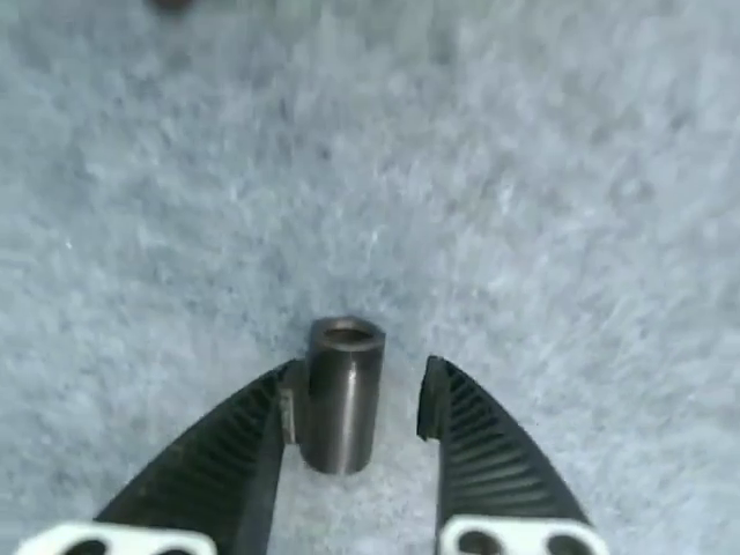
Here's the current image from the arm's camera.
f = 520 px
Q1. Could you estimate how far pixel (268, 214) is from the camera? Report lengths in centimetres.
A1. Roughly 12.1 centimetres

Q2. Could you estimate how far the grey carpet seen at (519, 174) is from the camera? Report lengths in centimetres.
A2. Roughly 11.8 centimetres

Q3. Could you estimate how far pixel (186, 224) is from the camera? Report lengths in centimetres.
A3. Roughly 12.2 centimetres

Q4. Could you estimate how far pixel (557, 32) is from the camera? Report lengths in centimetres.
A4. Roughly 10.9 centimetres

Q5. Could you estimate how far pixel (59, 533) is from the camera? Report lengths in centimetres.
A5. Roughly 7.1 centimetres

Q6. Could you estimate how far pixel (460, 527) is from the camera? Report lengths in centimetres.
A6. Roughly 7.5 centimetres

